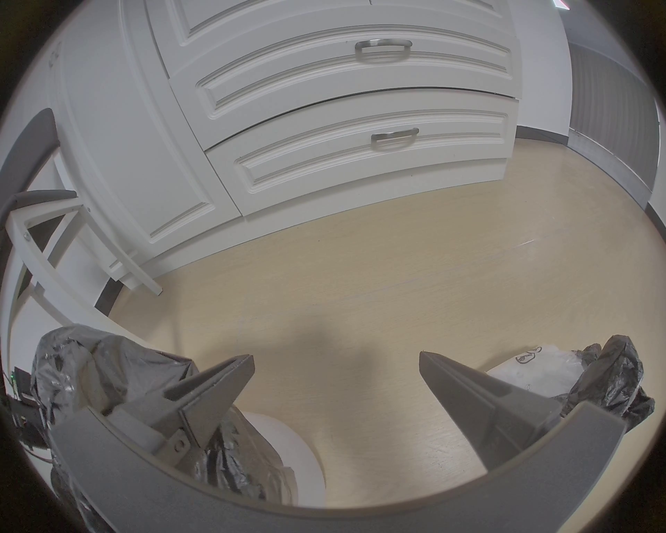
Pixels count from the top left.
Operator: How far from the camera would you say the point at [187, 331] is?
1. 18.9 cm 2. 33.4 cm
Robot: 2
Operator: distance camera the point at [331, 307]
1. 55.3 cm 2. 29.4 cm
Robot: 2
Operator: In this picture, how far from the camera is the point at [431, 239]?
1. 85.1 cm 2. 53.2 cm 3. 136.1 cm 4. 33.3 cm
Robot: 4
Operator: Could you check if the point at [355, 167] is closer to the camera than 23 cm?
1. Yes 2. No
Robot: 2
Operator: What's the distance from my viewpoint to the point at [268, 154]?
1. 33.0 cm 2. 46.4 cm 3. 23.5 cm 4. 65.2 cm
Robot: 1
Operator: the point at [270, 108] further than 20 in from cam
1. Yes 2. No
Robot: 2
